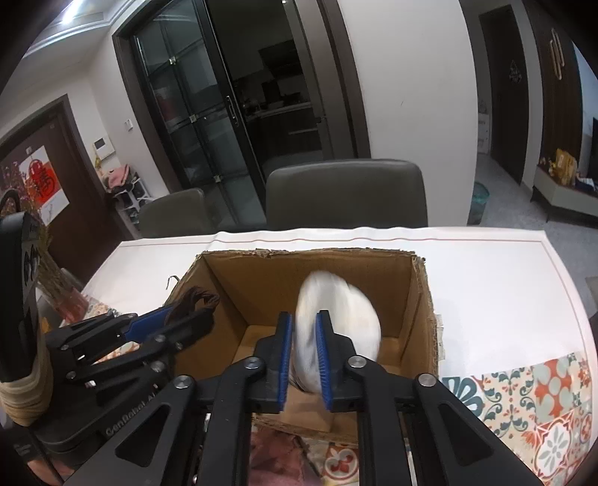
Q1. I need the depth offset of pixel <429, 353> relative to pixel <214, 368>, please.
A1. -14 cm.

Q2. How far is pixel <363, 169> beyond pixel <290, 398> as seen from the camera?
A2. 21 cm.

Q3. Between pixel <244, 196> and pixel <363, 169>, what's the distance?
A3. 135 cm.

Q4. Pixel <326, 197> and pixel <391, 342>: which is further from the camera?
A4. Pixel <326, 197>.

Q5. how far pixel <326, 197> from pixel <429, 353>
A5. 42 cm.

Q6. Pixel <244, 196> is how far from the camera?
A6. 164 cm.

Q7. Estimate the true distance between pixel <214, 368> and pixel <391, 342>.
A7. 22 cm.

